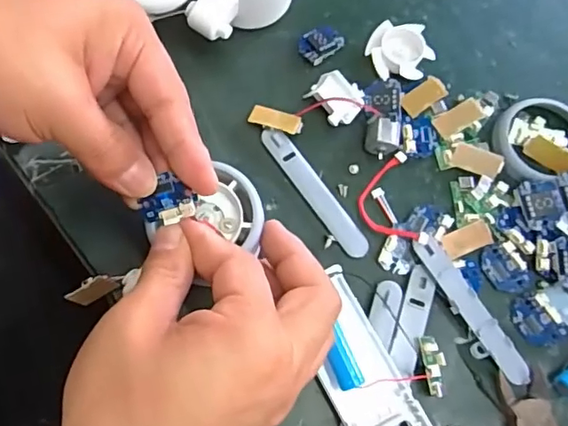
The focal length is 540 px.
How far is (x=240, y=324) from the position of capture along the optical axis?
0.202m

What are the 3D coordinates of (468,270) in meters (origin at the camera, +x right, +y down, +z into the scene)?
(0.106, 0.033, 0.331)

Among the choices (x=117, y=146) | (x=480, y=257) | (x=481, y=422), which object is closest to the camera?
(x=117, y=146)

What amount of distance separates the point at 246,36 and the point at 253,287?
0.674 feet

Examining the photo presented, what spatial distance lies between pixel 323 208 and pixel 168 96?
13.1 cm

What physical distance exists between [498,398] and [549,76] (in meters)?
0.211

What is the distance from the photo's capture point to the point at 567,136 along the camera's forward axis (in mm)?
357

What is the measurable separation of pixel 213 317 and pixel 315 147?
0.535ft

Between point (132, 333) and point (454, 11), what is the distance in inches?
12.33

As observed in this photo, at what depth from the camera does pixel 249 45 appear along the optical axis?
359mm

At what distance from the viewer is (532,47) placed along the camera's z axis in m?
0.387

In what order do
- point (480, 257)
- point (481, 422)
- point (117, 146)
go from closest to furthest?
point (117, 146) < point (481, 422) < point (480, 257)

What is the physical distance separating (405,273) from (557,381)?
0.314 ft

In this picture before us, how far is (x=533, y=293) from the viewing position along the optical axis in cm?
32.9

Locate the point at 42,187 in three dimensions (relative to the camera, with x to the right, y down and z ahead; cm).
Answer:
(-14.3, -1.5, 30.5)

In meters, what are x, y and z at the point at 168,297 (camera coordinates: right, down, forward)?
(-0.049, 0.036, 0.224)

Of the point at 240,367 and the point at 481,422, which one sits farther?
the point at 481,422

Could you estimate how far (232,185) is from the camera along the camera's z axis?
0.888 feet

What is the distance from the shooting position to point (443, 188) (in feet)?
1.142

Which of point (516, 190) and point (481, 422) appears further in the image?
point (516, 190)

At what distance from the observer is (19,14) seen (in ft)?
0.668

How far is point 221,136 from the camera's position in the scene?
1.106ft

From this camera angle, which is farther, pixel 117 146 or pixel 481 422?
pixel 481 422
